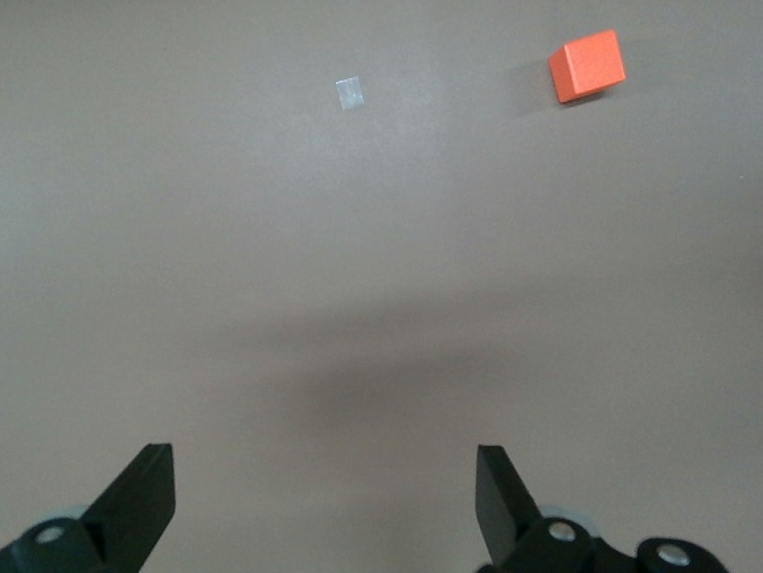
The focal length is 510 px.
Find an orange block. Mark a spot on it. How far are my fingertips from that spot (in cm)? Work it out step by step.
Where the fingertips would meet: pixel (327, 455), depth ≈ 16.4 cm
Orange block: pixel (586, 66), depth ≈ 48.6 cm
Forward = object depth - fingertip depth = 48.6 - 16.4 = 32.2 cm
Right of the fingertips ≈ 22.7 cm
Down from the fingertips ≈ -24.8 cm
Total distance = sqrt(forward^2 + right^2 + down^2) = sqrt(32.2^2 + 22.7^2 + (-24.8)^2) = 46.6 cm
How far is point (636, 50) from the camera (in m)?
0.52
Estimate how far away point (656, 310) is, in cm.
55.7
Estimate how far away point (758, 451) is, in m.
0.57
